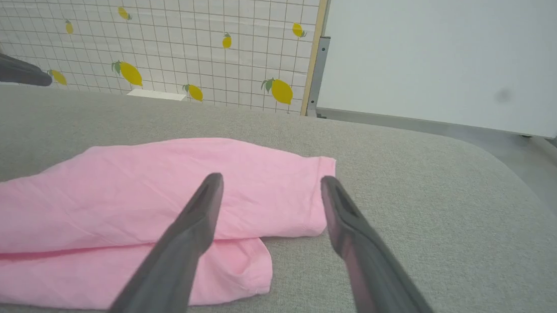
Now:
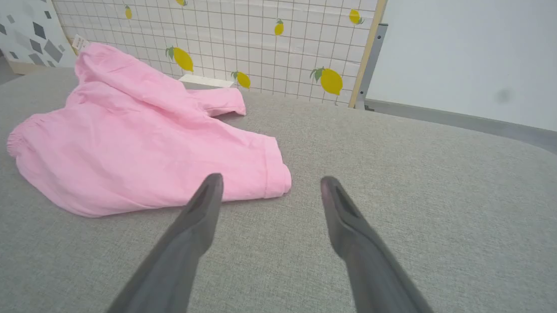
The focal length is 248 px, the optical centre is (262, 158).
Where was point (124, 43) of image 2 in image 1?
[66, 58]
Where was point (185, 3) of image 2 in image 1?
[130, 17]
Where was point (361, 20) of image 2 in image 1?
[304, 33]
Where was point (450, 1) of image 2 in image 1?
[382, 15]
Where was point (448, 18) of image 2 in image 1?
[382, 30]
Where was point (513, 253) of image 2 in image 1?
[435, 238]
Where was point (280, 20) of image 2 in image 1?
[227, 33]
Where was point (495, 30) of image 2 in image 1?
[424, 40]
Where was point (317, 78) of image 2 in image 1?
[268, 89]
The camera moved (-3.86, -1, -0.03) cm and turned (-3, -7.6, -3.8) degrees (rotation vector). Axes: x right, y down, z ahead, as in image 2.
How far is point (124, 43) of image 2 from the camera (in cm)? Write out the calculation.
Same point in image 1: (66, 58)
Lens distortion: too large to triangulate
Depth by eye ≈ 102.1 cm
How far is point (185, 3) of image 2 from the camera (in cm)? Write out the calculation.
Same point in image 1: (130, 17)
Lens distortion: small
Corrected for the turn = (130, 17) rotated by (3, 7.6, 3.8) degrees = (176, 1)
Disparity in x = 176 − 185 = -9 px, too small to triangulate
Depth by eye ≈ 85.7 cm
